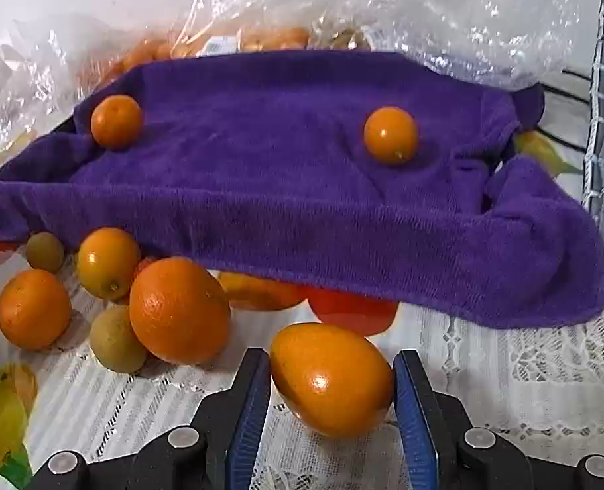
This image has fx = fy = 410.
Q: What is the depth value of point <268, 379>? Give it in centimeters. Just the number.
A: 11.1
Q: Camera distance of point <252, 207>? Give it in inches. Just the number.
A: 6.5
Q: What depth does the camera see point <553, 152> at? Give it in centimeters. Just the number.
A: 23.8
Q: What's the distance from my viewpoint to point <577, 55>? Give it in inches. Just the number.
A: 14.9
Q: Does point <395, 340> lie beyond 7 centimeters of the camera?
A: yes
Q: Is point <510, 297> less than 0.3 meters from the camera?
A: yes
